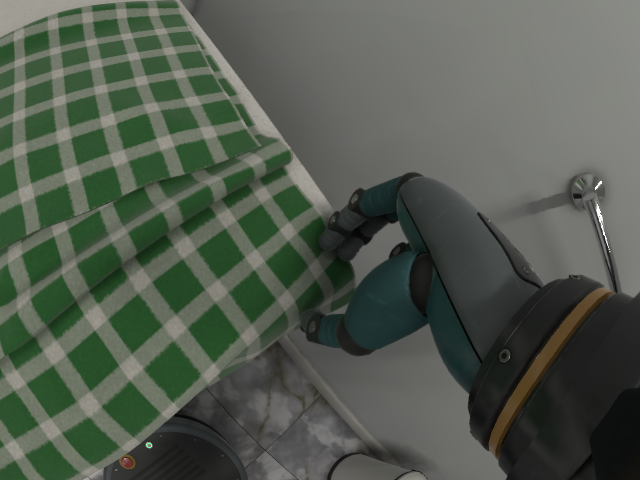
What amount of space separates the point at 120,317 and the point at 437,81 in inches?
15.84

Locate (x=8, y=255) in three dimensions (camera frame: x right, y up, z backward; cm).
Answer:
(-16.9, -0.8, -9.3)

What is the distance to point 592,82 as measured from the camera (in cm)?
18.5

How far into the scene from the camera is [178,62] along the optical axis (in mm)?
194

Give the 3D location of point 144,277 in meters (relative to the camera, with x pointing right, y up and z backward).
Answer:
(-0.098, -0.021, -0.142)

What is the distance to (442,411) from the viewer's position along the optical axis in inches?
25.35

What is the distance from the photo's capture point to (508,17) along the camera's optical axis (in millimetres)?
212

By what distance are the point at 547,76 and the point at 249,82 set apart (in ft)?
1.736

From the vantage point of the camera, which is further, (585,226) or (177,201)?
(585,226)

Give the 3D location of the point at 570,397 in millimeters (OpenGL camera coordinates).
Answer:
(46, -29, -34)

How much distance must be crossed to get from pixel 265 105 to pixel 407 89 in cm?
30.5

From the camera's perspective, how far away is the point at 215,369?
0.145m

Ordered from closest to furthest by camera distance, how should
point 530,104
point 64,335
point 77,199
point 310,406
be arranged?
1. point 64,335
2. point 77,199
3. point 530,104
4. point 310,406

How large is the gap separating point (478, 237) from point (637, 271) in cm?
39.6

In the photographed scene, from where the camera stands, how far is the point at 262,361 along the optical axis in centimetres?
103.3

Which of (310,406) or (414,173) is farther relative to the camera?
(310,406)

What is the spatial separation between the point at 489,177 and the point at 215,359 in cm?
36.9

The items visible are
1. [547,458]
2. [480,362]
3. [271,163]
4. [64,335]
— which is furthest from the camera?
[271,163]

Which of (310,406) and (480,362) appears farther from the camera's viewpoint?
(310,406)

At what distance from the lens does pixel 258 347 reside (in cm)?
17.5

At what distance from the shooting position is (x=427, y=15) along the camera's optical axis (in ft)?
0.894

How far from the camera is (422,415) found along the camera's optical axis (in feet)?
2.350

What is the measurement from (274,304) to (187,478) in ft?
2.699
